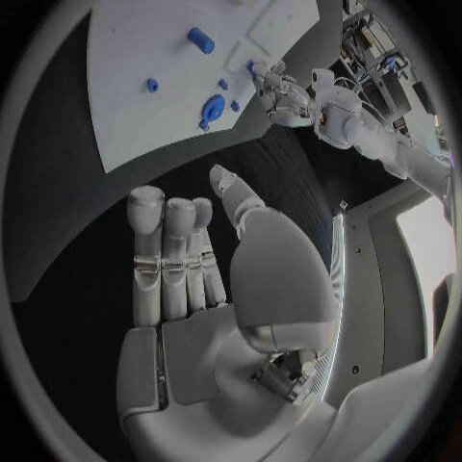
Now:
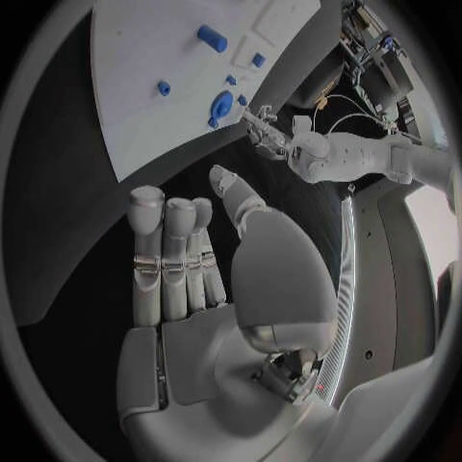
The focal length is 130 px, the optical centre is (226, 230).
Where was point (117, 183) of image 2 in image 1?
[105, 173]
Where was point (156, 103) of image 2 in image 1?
[144, 99]
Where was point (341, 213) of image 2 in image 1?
[332, 228]
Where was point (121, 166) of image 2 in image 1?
[110, 158]
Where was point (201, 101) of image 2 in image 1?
[192, 102]
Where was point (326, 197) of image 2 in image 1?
[318, 212]
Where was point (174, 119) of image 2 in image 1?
[164, 117]
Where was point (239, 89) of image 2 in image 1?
[231, 94]
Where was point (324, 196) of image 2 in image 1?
[316, 211]
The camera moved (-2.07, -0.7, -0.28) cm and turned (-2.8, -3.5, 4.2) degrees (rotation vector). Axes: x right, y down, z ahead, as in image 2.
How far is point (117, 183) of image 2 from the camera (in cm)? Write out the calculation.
Match in image 1: (105, 173)
Lens distortion: too large to triangulate
Depth ≈ 18.2 cm
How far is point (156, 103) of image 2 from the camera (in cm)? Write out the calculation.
Match in image 1: (144, 99)
Lens distortion: too large to triangulate
Depth ≈ 12.9 cm
